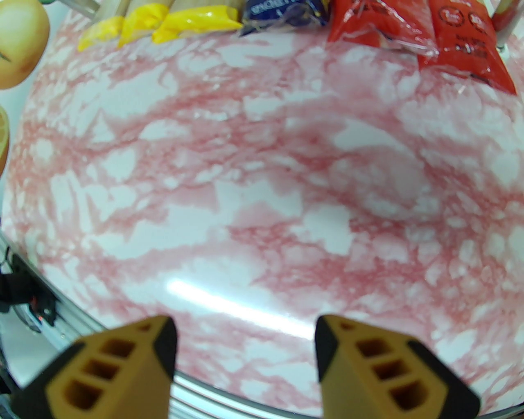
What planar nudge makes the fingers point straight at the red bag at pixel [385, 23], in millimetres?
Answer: right: 87 mm and up: 125 mm
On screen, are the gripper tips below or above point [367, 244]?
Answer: below
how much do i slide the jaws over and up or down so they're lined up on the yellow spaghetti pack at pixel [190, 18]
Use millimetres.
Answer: left: 47 mm and up: 131 mm
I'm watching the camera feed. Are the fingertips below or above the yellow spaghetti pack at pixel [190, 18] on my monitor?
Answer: below
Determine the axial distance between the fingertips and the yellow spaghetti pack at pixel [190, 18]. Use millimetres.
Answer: 171 mm
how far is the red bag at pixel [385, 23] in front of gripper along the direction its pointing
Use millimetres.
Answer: 107 mm
